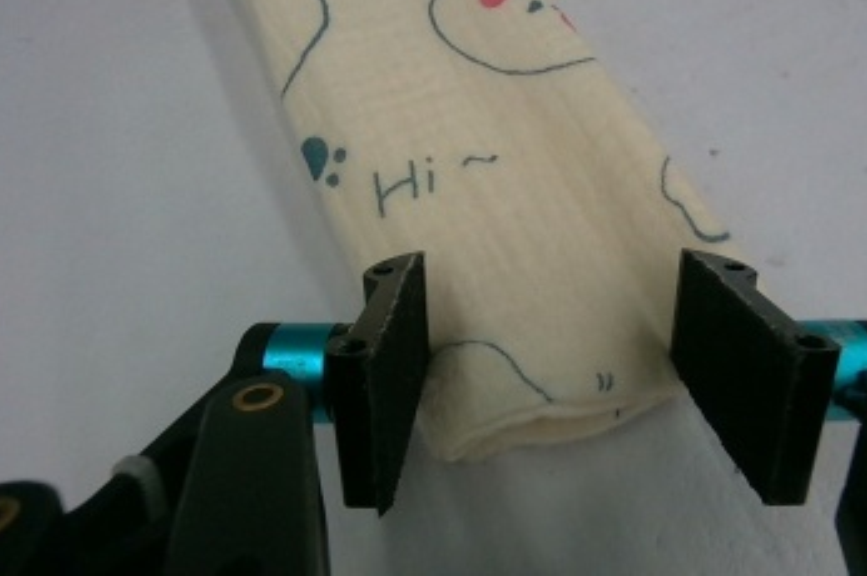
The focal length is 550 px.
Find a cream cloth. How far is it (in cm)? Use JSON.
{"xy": [487, 161], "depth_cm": 12.7}
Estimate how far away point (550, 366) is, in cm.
9.5
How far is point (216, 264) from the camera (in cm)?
12.4
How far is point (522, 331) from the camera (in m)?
0.098
